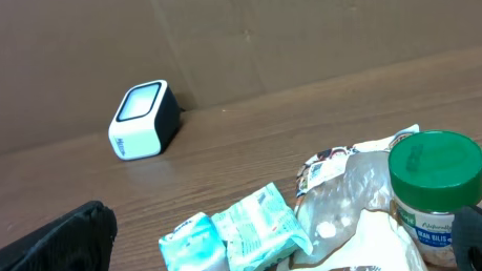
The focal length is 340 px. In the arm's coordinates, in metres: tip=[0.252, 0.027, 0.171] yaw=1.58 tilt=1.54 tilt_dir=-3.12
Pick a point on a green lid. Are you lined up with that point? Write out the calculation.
Green lid: at (436, 158)
Spot straight below the gripper: below the image
Error right in the image ≈ 0.079 m
Error up in the image ≈ 0.130 m
Image right, in the arm's axes = (cos(yaw), sin(yaw)) = (cos(1.58), sin(1.58)) = (-0.009, 1.000)
Image up, in the arm's axes = (-sin(yaw), cos(yaw)) = (-1.000, -0.009)
Move = error right × image right + error up × image up = 0.079 × (-0.009, 1.000) + 0.130 × (-1.000, -0.009) = (-0.131, 0.078) m
Goal = tip + move = (0.252, 0.027) + (-0.131, 0.078) = (0.121, 0.105) m
Distance to move = √((-0.131)² + 0.078²) = 0.152 m
Lined up (within 0.02 m)? 0.152 ≥ 0.02, so no
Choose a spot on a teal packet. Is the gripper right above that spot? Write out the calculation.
Teal packet: at (264, 235)
Spot straight below the gripper: below the image
Error right in the image ≈ -0.071 m
Error up in the image ≈ 0.146 m
Image right, in the arm's axes = (cos(yaw), sin(yaw)) = (cos(1.58), sin(1.58)) = (-0.009, 1.000)
Image up, in the arm's axes = (-sin(yaw), cos(yaw)) = (-1.000, -0.009)
Move = error right × image right + error up × image up = -0.071 × (-0.009, 1.000) + 0.146 × (-1.000, -0.009) = (-0.145, -0.072) m
Goal = tip + move = (0.252, 0.027) + (-0.145, -0.072) = (0.107, -0.045) m
Distance to move = √((-0.145)² + (-0.072)²) = 0.162 m
Lined up (within 0.02 m)? 0.162 ≥ 0.02, so no
